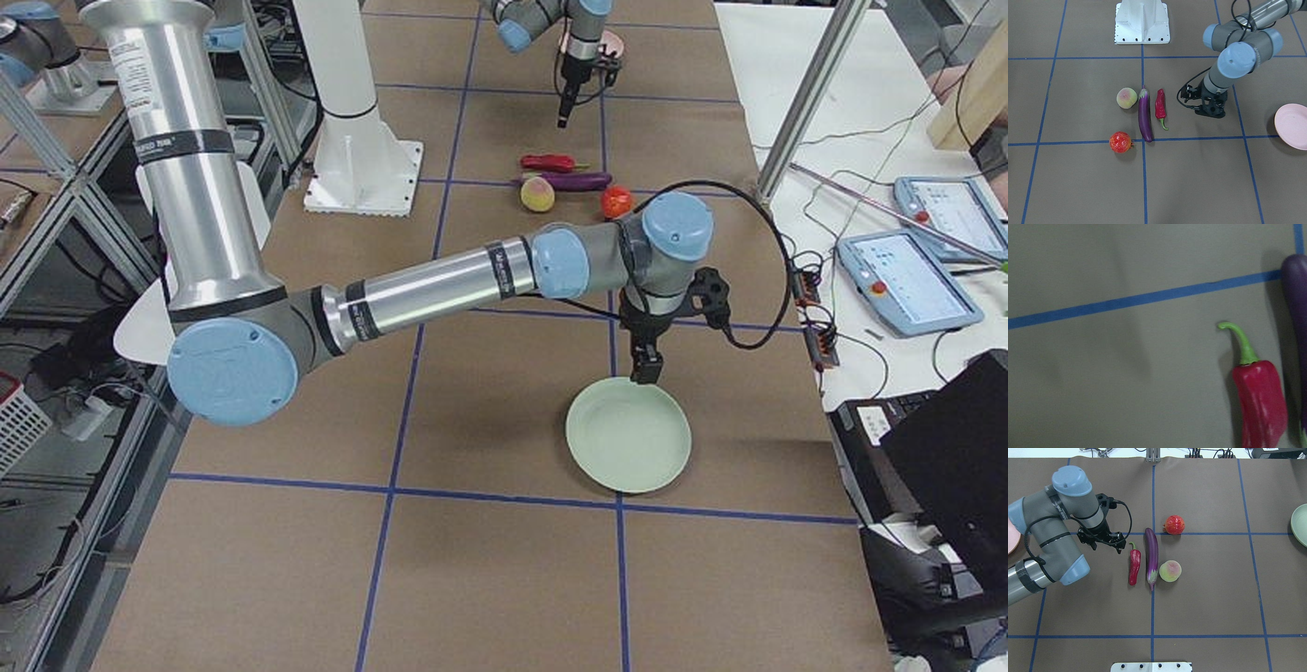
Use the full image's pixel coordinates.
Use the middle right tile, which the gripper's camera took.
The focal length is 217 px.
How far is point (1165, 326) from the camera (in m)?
0.223
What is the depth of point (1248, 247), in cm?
22.1
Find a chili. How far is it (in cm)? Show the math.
Pixel: (1260, 406)
Edge pixels: (1236, 387), (1279, 378)
Apparent size = √((1279 − 1236)² + (387 − 378)²) = 44 px
True size ≈ 4.3 cm
Distance = focal length × true size / apparent size = 217 × 4.3 / 44 = 21.2 cm
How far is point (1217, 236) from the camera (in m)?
0.216
